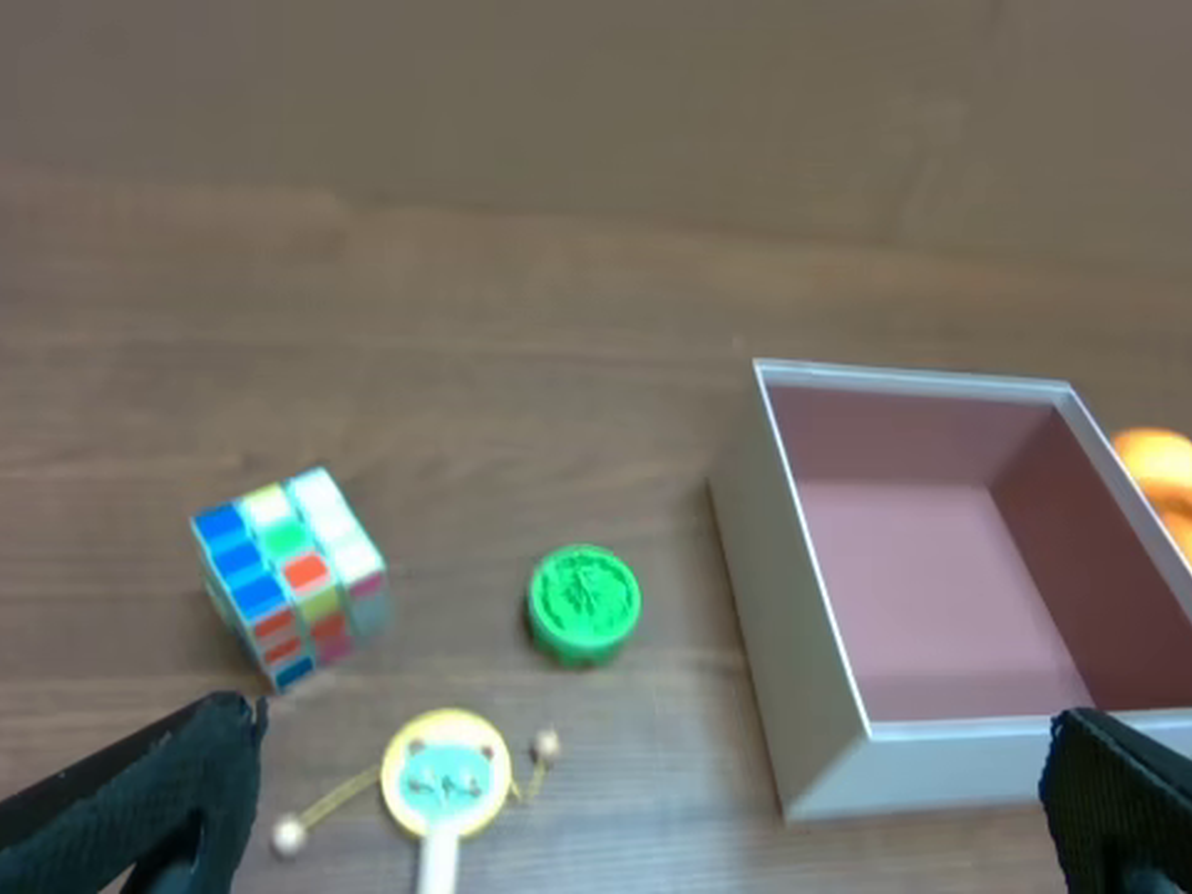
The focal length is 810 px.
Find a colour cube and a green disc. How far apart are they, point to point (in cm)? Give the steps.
Colour cube: at (296, 572), depth ≈ 31.3 cm
Green disc: at (584, 604), depth ≈ 37.2 cm
Offset in the image plane ≈ 11.0 cm
Depth offset = 37.2 - 31.3 = 5.9 cm
Straight-line distance = √(offset in the image plane² + depth offset²) = √(11.0² + 5.9²) = 12.5 cm
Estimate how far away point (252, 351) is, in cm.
46.4
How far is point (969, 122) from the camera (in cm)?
62.2
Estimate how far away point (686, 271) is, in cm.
61.0
